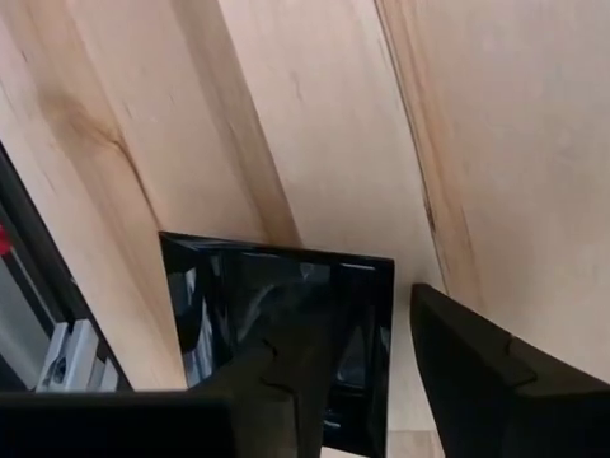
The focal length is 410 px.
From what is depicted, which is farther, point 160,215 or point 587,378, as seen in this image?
point 160,215

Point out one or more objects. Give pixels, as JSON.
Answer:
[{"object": "square black plate", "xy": [273, 317]}]

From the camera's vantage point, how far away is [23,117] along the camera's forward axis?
14.2 centimetres

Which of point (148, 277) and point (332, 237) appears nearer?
point (332, 237)

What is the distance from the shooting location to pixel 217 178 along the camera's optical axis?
0.12 metres

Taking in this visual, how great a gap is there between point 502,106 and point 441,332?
50 millimetres

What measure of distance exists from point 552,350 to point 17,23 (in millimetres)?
177

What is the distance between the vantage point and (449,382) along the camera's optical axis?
7.7 centimetres

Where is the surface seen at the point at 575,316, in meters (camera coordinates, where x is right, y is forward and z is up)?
(0.066, 0.096, -0.021)

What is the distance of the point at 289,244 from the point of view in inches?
4.67

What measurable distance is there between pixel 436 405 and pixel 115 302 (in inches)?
4.93

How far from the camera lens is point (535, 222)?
91 mm

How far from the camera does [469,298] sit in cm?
10.5

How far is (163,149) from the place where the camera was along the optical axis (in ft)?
0.41

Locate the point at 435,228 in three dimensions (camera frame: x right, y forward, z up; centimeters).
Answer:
(3.3, 10.1, 0.0)

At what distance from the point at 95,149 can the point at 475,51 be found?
0.12 metres

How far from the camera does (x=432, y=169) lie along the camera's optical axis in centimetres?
9.6

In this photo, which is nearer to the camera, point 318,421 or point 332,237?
point 318,421
